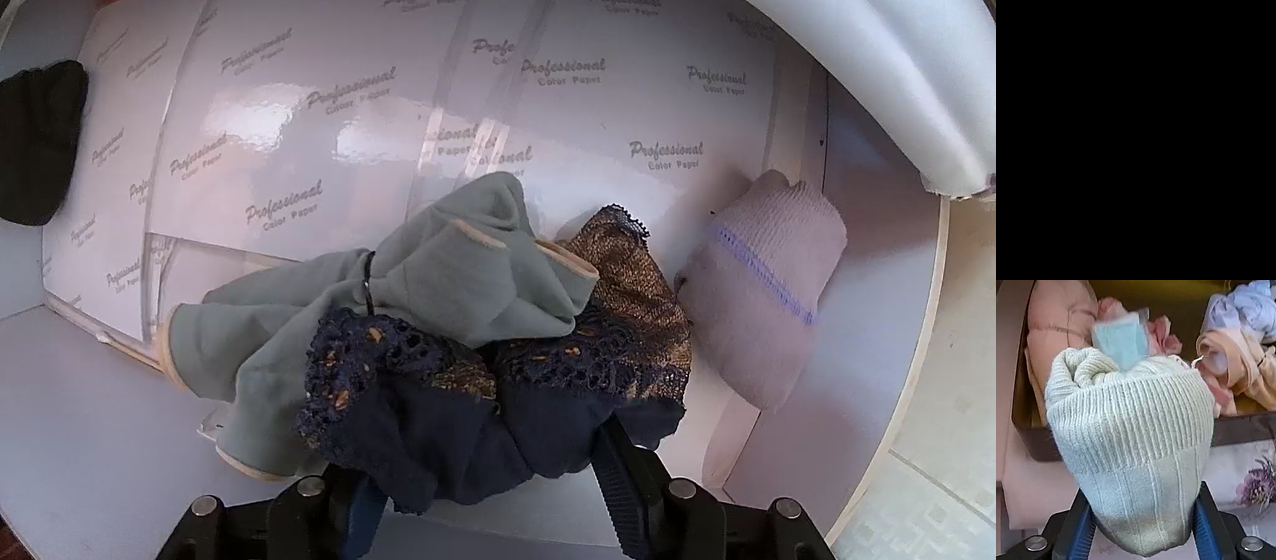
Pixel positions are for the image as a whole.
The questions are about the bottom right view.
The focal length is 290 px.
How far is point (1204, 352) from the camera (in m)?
0.24
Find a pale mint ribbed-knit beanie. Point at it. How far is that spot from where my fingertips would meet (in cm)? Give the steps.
Where the fingertips would meet: at (1144, 482), depth ≈ 13.1 cm
Pale mint ribbed-knit beanie: at (1131, 422), depth ≈ 8.3 cm
Forward = object depth - fingertip depth = 8.3 - 13.1 = -4.8 cm
Right of the fingertips ≈ -0.4 cm
Down from the fingertips ≈ -3.0 cm
Total distance = √(forward² + right² + down²) = √((-4.8)² + (-0.4)² + (-3.0)²) = 5.7 cm
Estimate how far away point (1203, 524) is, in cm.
9.2
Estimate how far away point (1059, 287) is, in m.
0.24
